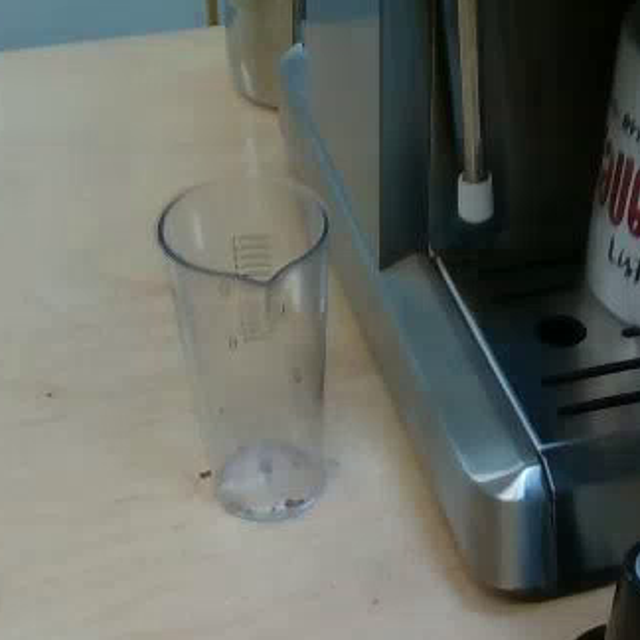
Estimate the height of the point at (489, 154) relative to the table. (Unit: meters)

0.097 m.

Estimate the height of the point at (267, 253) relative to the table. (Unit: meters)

0.091 m.

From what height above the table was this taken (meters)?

0.321 m.

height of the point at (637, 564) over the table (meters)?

0.068 m.

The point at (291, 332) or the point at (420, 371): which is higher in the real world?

The point at (291, 332).

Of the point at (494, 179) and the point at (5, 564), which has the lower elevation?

The point at (5, 564).

